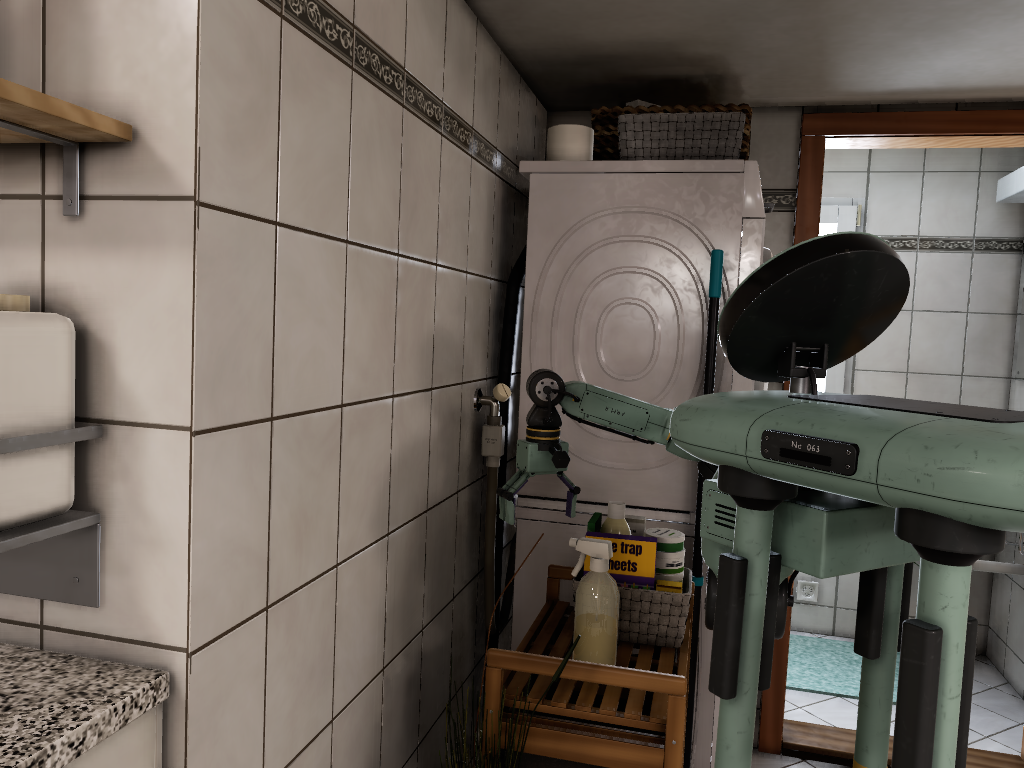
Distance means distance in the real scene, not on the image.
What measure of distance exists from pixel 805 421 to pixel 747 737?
40.2 cm

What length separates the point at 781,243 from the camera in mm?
2367

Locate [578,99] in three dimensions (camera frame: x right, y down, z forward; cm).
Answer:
(19.8, -84.6, 237.1)

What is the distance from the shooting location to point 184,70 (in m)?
0.861

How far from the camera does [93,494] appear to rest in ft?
3.027

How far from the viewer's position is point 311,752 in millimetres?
1211

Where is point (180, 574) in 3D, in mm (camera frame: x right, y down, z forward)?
(-374, 215, 900)

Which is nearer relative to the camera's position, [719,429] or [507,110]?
[719,429]

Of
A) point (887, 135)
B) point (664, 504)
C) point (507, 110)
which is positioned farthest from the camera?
point (887, 135)

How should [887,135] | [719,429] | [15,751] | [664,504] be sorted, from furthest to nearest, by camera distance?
1. [887,135]
2. [664,504]
3. [719,429]
4. [15,751]

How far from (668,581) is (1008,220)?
2.498 meters

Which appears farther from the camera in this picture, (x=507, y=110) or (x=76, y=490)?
(x=507, y=110)

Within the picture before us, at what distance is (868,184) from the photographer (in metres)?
3.267

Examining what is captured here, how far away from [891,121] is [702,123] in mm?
747

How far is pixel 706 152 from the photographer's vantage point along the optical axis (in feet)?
6.169

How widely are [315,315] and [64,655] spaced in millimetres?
524

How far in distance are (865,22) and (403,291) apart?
115.5 centimetres

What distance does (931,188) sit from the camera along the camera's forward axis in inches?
126.38

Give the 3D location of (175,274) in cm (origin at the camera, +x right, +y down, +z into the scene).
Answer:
(-37.1, -12.1, 87.9)

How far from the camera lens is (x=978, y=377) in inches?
126.31

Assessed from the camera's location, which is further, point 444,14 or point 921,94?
point 921,94

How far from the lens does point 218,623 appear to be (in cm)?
95.5

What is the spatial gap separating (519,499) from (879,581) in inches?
40.41
